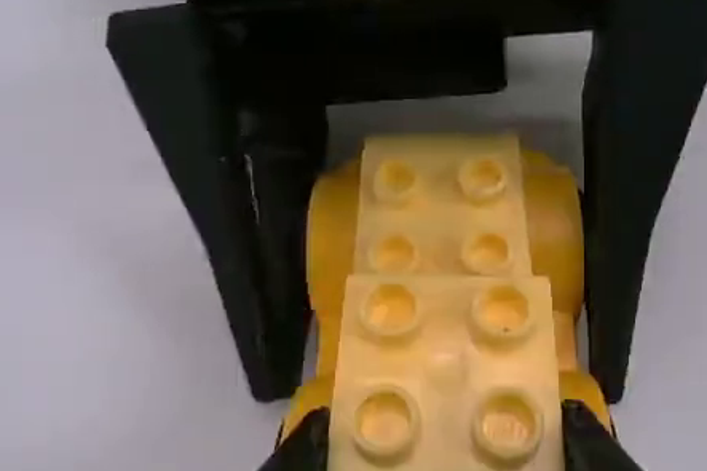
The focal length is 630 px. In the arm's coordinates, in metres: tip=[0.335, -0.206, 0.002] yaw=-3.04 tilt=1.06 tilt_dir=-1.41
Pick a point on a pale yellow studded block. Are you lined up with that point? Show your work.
Pale yellow studded block: pixel (444, 360)
Going straight down, the gripper lands at: (447, 439)
Offset right in the picture ~ 0.001 m
Offset up in the picture ~ 0.008 m
Picture right, in the arm's axes = (cos(yaw), sin(yaw)) = (cos(-3.04), sin(-3.04)) = (-0.995, -0.101)
Picture up, in the arm's axes = (-sin(yaw), cos(yaw)) = (0.101, -0.995)
Move = offset right * picture right + offset up * picture up = 0.001 * (-0.995, -0.101) + 0.008 * (0.101, -0.995) = (0.000, -0.008) m
Goal = tip + move = (0.335, -0.206) + (0.000, -0.008) = (0.335, -0.214) m
Length of the move = sqrt(0.000**2 + (-0.008)**2) = 0.008 m
Lined up (within 0.02 m)? 0.008 < 0.02, so yes
